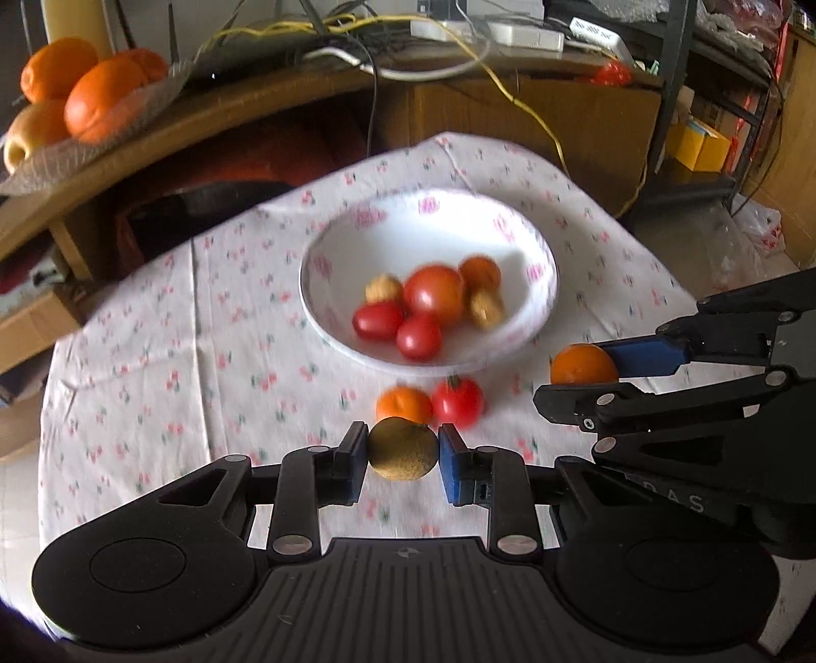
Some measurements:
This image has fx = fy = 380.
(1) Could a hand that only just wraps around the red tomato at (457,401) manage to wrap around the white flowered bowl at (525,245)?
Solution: No
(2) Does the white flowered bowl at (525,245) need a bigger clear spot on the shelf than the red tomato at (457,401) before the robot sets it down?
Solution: Yes
